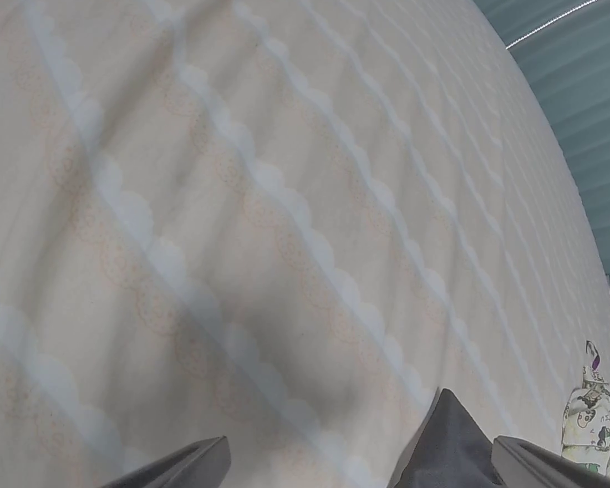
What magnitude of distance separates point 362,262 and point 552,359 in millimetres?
407

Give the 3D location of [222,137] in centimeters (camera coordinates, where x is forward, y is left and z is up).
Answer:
(17.1, 4.9, 6.3)

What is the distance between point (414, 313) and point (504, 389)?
172mm

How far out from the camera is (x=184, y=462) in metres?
0.07

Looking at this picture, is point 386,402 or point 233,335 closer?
point 233,335

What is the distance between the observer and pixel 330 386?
15.3cm

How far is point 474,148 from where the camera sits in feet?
1.09

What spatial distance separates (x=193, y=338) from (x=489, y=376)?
0.27m

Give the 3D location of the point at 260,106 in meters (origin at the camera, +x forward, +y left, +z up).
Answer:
(0.190, 0.031, 0.092)

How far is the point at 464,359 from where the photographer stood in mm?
217

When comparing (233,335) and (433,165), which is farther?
(433,165)

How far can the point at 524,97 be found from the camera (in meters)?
0.67

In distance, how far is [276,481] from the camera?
0.394 feet

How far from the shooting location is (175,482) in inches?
2.28

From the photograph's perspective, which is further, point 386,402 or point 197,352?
point 386,402

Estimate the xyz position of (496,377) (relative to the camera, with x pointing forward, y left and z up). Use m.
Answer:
(0.235, -0.197, -0.134)

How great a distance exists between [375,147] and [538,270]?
34.6cm

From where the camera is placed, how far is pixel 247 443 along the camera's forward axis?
0.12 metres

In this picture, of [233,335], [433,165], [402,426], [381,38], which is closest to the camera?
[233,335]

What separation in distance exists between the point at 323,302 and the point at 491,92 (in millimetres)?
551

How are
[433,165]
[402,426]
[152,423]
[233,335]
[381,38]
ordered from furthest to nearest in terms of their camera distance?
[381,38], [433,165], [402,426], [233,335], [152,423]

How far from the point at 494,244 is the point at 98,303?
0.36 metres

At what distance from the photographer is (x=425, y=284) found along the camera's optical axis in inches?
8.52
